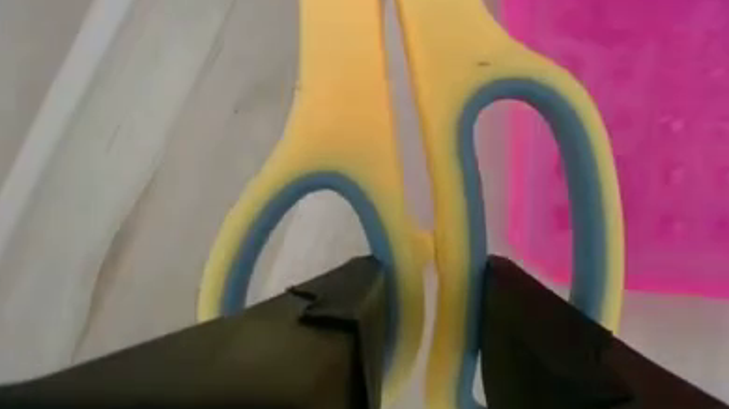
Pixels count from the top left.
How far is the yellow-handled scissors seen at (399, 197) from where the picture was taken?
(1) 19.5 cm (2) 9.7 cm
(2)
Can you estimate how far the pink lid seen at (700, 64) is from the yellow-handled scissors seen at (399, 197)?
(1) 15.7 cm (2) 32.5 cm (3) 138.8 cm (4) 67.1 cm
(1)
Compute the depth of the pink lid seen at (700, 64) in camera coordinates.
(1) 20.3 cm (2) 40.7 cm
(1)
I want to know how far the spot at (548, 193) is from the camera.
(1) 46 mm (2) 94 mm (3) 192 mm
(3)
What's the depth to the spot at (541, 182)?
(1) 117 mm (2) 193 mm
(2)
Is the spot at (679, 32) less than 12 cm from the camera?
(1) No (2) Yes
(1)
